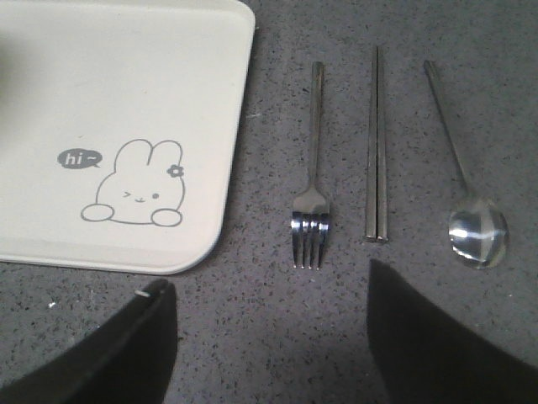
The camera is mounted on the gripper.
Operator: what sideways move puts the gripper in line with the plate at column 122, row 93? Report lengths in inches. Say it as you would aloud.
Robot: Left five inches.
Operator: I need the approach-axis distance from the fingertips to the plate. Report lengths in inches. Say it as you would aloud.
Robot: Ten inches.
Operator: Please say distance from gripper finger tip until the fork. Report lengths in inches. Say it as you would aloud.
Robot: Six inches.
